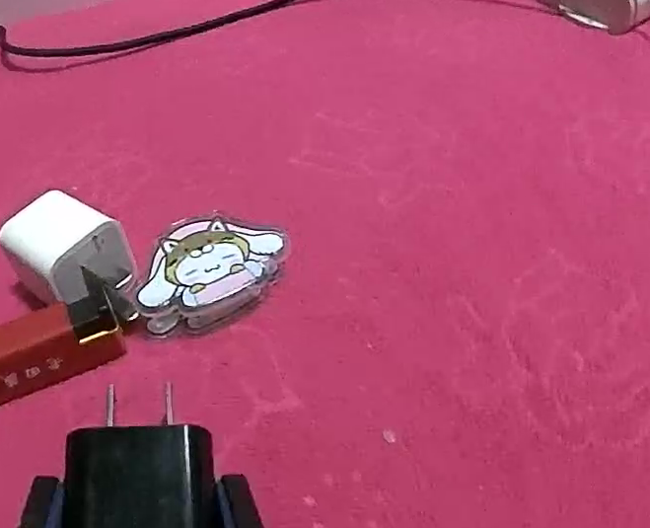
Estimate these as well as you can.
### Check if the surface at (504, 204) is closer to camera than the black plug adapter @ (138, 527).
No.

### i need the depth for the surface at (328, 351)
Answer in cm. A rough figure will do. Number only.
15

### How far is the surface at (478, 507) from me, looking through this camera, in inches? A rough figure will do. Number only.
5

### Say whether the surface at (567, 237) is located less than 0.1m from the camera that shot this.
No.

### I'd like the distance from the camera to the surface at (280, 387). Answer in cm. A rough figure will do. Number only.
14

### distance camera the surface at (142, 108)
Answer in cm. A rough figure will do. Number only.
25

